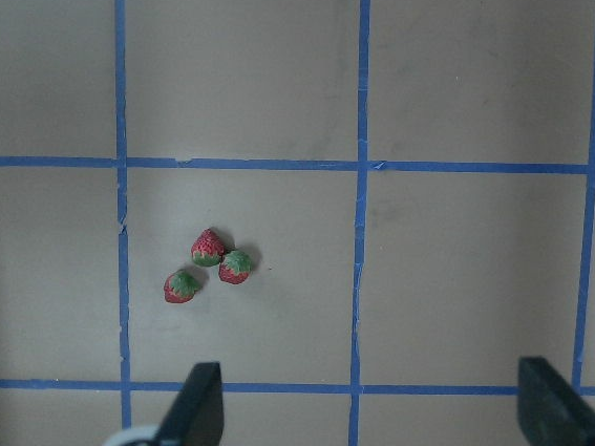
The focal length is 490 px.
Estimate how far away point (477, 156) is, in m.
0.50
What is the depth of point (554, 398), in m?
0.12
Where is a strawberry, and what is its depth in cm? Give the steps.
Pixel: (208, 251)
Endpoints: (195, 262), (218, 239)
Apparent size = sqrt((218 - 195)^2 + (262 - 239)^2) = 33 px
True size ≈ 3.1 cm
Depth = focal length * true size / apparent size = 490 * 3.1 / 33 = 46.0 cm
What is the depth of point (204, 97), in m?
0.49
